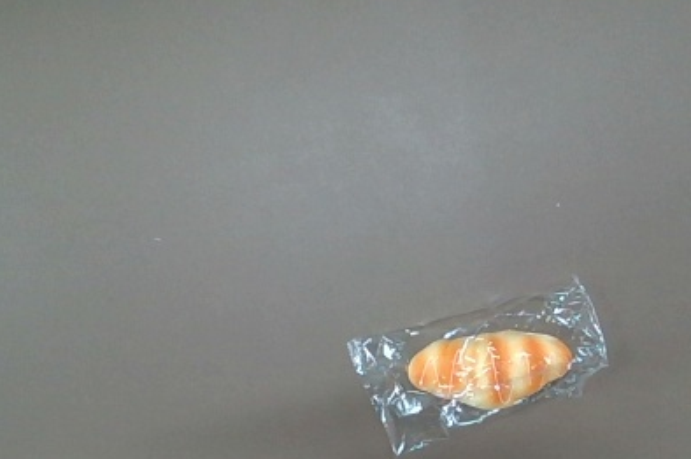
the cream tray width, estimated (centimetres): Not found.
